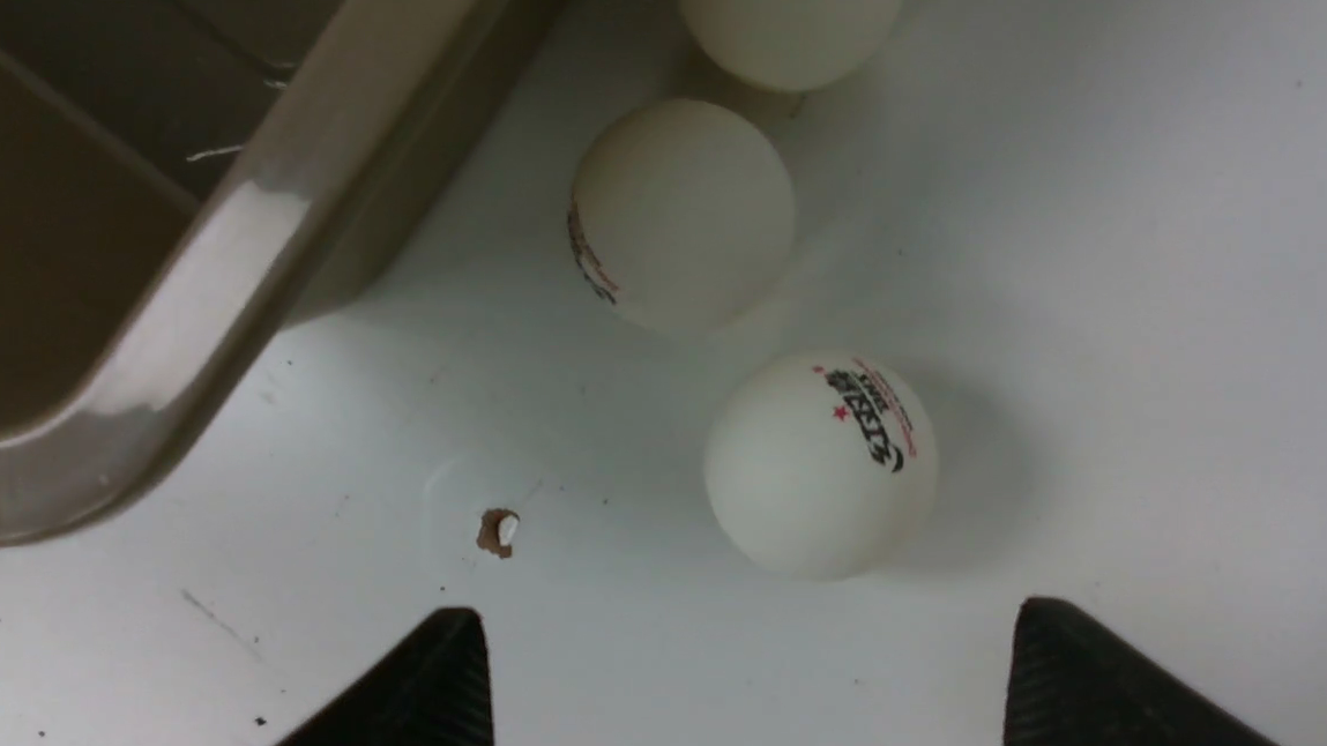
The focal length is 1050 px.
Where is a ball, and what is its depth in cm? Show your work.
Location: (680, 193)
Edge pixels: (588, 281), (775, 150)
Span in pixels = √((775 - 588)² + (281 - 150)²) = 228 px
Physical span ≈ 3.8 cm
Distance from the camera = focal length · physical span / span in pixels = 1050 · 3.8 / 228 = 17.5 cm
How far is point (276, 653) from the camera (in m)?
0.214
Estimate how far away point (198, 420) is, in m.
0.121
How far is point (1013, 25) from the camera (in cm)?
19.4
